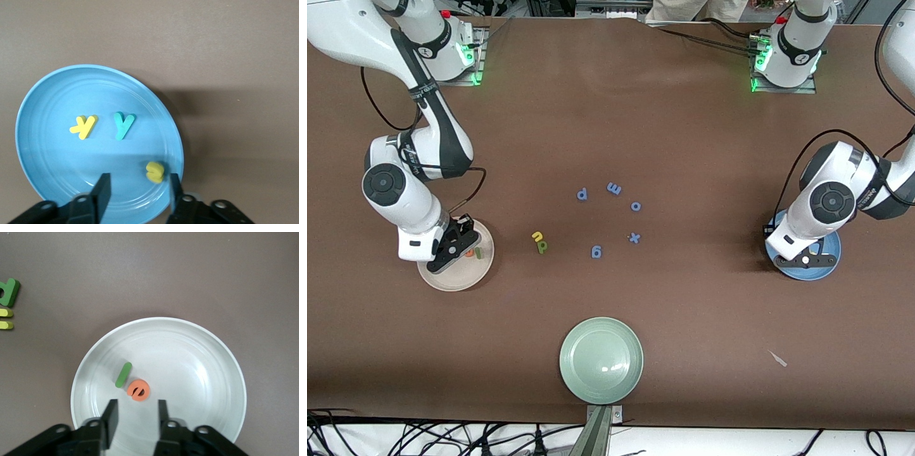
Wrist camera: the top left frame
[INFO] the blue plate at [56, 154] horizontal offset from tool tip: 4.3 in to the left
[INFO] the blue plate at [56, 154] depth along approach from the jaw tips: 2.5 in
